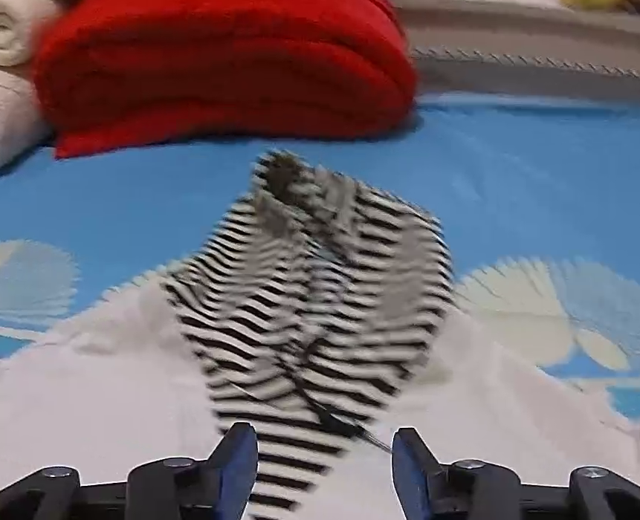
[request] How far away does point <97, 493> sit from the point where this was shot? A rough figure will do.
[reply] Estimated at 8 cm.
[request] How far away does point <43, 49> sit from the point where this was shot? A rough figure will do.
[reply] I'd estimate 74 cm.
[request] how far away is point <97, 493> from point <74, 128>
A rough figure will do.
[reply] Somewhere around 86 cm.
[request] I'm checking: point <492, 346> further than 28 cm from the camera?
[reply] Yes
